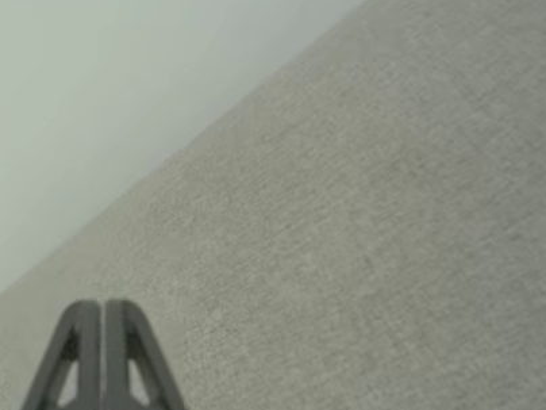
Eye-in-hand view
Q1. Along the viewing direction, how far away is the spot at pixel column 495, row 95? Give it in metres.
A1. Roughly 0.302 m.

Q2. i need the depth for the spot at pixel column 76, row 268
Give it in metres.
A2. Roughly 0.453 m.

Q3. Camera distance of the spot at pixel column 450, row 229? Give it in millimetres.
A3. Roughly 265 mm.

